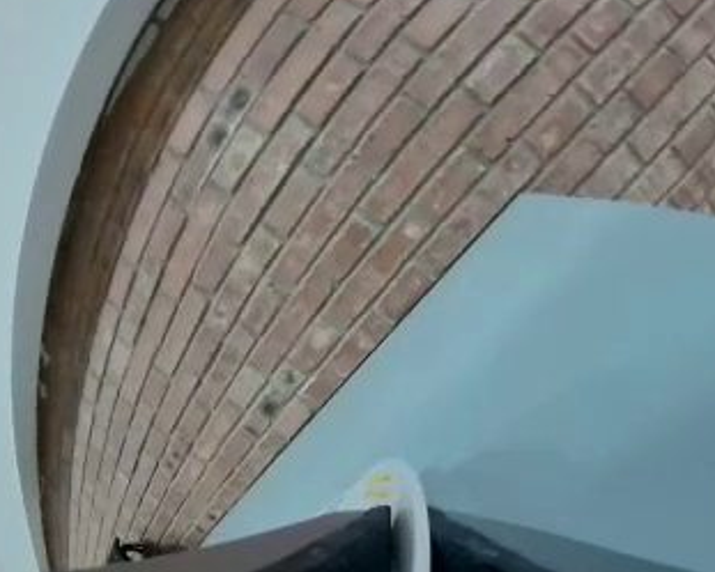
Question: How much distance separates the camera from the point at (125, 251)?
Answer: 67.4 cm

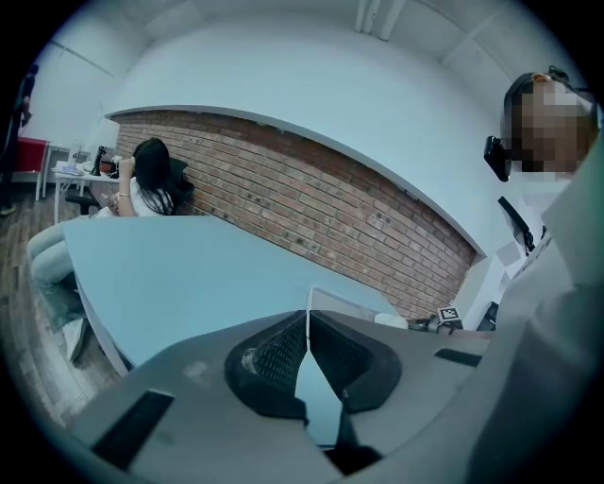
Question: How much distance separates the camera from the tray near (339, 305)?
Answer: 44.7 cm

